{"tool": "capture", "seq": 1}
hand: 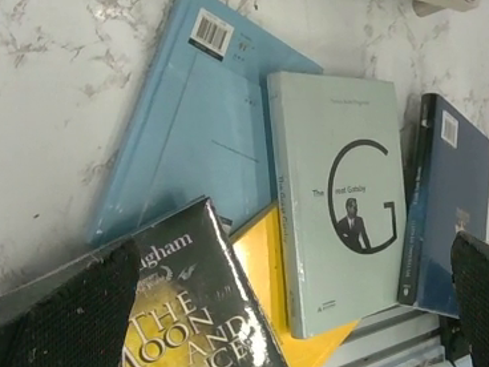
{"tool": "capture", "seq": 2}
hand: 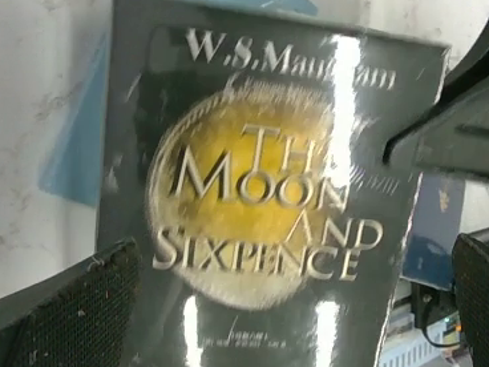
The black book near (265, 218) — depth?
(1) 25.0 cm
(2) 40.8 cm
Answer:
(1) 25.0 cm
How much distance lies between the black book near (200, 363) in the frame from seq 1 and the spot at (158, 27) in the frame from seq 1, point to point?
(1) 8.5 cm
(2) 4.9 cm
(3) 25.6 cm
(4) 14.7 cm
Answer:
(3) 25.6 cm
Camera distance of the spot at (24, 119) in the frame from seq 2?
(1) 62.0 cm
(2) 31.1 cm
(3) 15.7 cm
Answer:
(2) 31.1 cm
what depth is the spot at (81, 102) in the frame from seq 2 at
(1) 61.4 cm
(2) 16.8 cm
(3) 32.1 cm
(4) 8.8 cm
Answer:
(3) 32.1 cm
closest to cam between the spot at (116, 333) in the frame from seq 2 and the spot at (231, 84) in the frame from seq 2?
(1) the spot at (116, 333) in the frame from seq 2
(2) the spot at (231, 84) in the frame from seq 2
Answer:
(1) the spot at (116, 333) in the frame from seq 2
